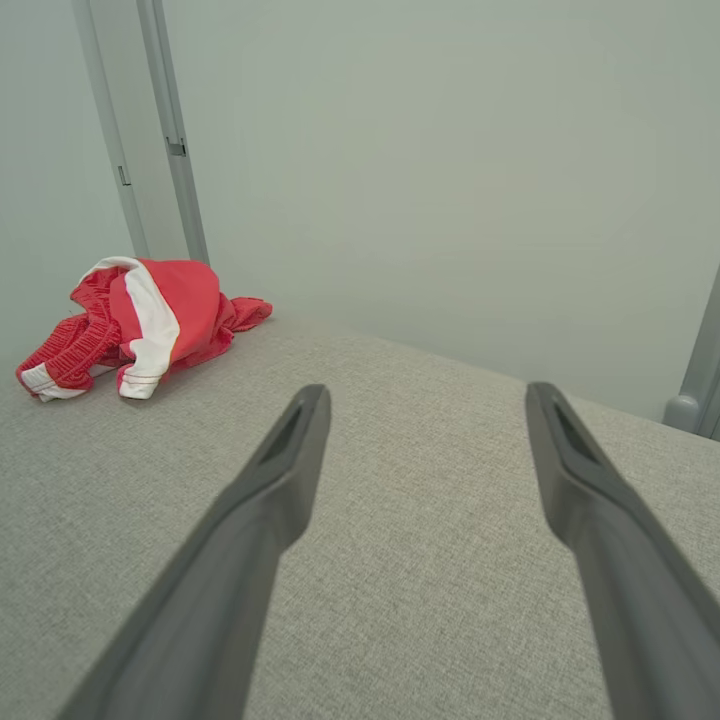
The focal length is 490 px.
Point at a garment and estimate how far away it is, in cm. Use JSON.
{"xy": [158, 321], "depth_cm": 44.2}
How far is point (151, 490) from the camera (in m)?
0.296
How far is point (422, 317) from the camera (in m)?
0.802
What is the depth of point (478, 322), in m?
0.750
